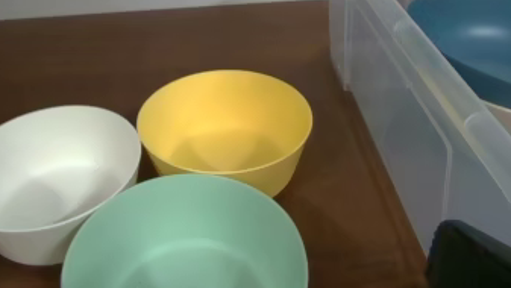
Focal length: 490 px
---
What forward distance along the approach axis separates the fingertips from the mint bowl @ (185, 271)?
around 13.3 cm
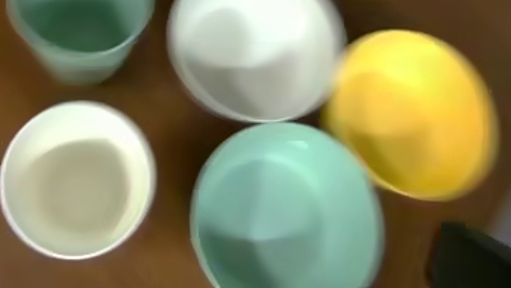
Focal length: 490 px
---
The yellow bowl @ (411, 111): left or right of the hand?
right
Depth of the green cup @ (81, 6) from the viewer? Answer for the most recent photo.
around 34.4 cm
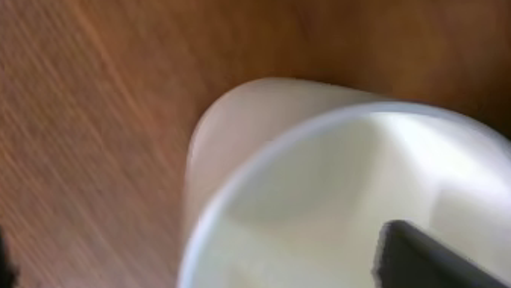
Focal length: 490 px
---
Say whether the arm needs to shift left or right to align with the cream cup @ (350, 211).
right
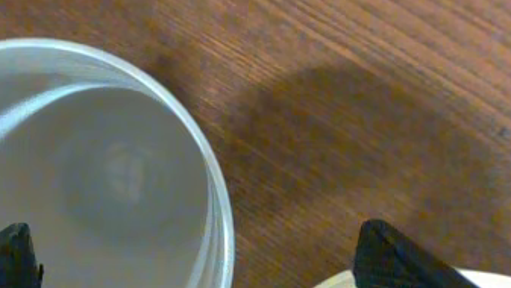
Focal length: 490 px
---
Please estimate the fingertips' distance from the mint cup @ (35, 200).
around 9.1 cm
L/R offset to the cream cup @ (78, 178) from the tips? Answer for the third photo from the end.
left: 8.0 cm
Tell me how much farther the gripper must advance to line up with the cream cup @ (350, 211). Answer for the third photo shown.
around 6.4 cm
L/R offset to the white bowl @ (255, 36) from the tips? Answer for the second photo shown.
right: 4.3 cm
